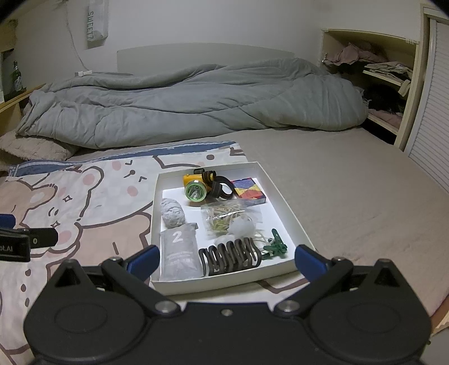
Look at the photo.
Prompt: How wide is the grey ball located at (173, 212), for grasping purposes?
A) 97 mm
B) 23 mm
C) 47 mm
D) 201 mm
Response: C

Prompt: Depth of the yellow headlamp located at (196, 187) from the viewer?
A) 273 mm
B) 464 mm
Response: B

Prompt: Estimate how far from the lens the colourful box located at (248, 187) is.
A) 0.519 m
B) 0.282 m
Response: A

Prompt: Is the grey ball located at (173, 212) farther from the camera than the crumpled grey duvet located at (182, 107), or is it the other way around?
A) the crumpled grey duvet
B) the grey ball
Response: A

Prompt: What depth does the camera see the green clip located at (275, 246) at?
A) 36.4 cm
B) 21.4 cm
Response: A

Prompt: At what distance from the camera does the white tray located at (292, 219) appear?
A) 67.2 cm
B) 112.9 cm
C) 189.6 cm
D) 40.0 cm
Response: D

